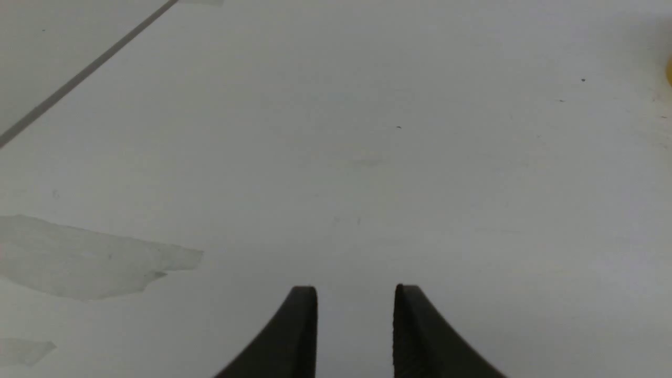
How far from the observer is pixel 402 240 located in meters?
0.291

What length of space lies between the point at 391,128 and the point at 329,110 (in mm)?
55

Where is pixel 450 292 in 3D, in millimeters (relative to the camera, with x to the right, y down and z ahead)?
(62, 54, 265)

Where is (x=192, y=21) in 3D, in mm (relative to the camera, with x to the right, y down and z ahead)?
(-155, -184, 505)

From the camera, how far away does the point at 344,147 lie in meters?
0.355

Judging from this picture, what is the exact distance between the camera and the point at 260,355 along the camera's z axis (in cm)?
8.3

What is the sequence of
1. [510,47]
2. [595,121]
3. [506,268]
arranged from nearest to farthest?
[506,268]
[595,121]
[510,47]

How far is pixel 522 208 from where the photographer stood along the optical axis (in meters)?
0.313

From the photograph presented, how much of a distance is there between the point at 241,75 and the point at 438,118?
7.07 inches

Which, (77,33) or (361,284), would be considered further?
(77,33)

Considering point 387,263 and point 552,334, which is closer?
point 552,334

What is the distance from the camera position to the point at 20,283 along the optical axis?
10.36 inches

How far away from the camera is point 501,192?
0.323 m

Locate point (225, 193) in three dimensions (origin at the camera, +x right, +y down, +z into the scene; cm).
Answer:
(-7.6, -0.1, 31.7)

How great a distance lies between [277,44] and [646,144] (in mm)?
334

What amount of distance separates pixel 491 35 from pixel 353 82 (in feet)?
0.571

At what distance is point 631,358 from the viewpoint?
0.780ft

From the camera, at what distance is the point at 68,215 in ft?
0.984

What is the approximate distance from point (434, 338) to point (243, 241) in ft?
0.697

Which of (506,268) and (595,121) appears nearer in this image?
(506,268)

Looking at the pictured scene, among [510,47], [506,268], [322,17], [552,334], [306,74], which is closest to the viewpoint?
[552,334]

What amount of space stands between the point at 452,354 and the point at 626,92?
0.428 m

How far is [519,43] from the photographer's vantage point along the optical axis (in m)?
0.481
